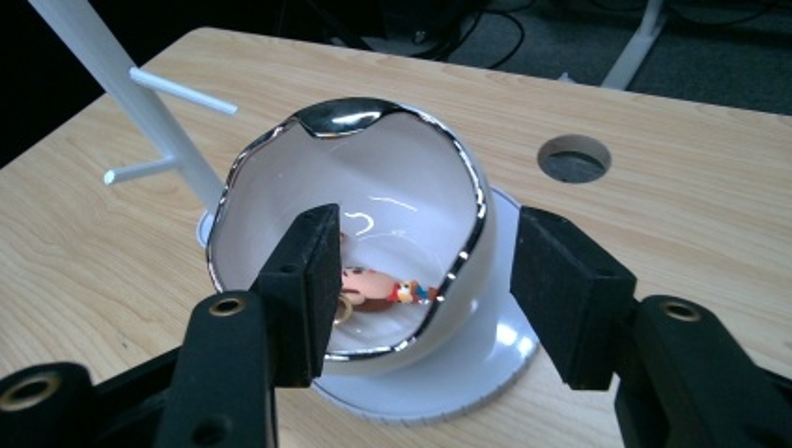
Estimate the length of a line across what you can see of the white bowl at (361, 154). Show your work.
Actual size ≈ 13.3 cm
Opposite edges: (250, 144), (470, 314)
Apparent size = sqrt((470 - 250)^2 + (314 - 144)^2) = 278 px
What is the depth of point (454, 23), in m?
1.540
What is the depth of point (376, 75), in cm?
40.5
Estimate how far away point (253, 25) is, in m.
1.293
